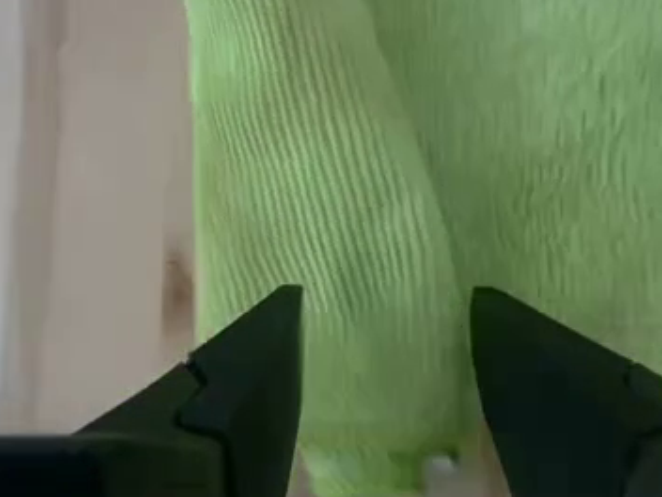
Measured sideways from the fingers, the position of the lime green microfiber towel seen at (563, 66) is 39 millimetres to the right.
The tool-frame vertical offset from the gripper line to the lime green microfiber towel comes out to 39 millimetres up.
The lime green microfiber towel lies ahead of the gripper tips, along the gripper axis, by 35 millimetres.
